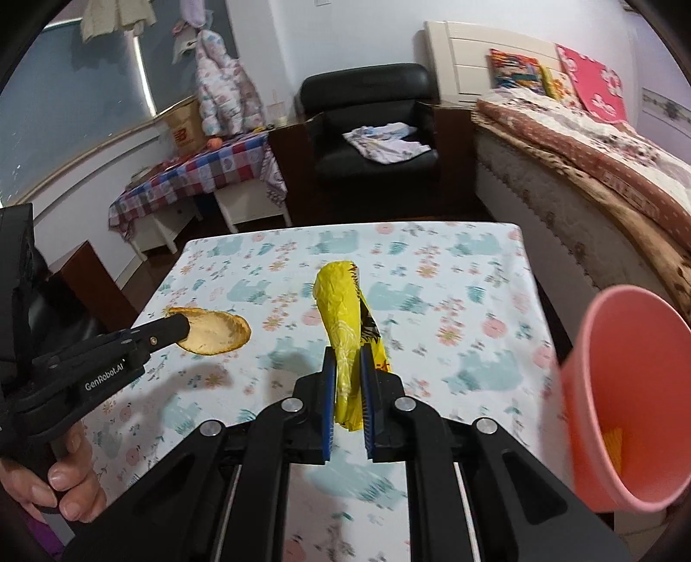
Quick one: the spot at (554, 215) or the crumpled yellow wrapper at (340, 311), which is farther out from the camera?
spot at (554, 215)
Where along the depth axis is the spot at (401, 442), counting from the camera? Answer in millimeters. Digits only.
68
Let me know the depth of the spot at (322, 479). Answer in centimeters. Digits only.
14.6
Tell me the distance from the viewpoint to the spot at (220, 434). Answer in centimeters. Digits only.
6.2
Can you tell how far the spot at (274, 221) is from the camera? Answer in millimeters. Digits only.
1463
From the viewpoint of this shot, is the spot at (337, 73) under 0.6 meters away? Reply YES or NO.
NO.
